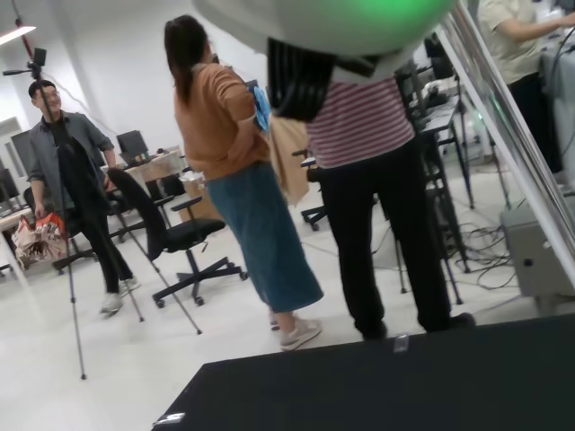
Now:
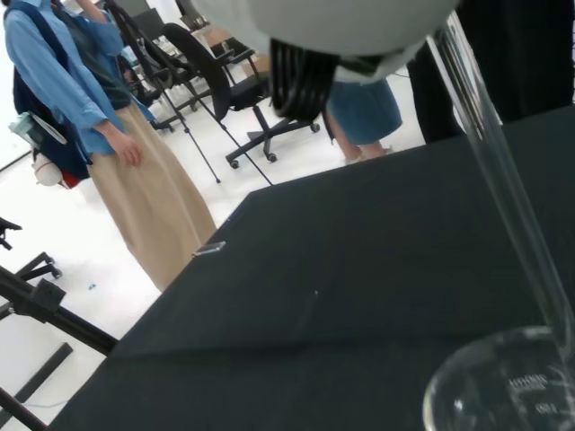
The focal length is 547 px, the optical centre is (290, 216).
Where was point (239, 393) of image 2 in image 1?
out of view
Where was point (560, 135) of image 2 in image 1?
[452, 350]
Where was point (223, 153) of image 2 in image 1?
[150, 292]
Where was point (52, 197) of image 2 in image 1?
out of view
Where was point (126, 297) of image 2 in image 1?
out of view
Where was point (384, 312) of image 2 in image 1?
out of view
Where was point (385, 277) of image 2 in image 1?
out of view
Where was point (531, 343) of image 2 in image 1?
out of view
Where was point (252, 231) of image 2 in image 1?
[209, 404]
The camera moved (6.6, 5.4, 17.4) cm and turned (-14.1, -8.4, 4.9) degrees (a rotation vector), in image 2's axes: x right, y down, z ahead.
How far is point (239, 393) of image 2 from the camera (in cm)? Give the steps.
In image 1: out of view, so can't triangulate
Depth: about 41.4 cm
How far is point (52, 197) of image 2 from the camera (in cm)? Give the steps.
In image 1: out of view, so can't triangulate
Depth: about 565.3 cm
